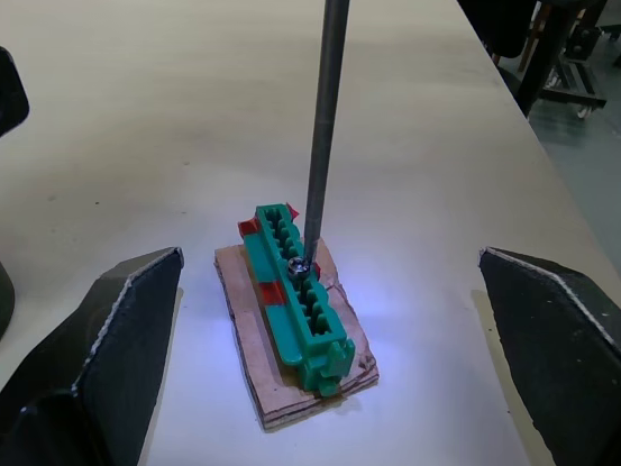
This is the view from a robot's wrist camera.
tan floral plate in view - no
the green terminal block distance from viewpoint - 98 millimeters
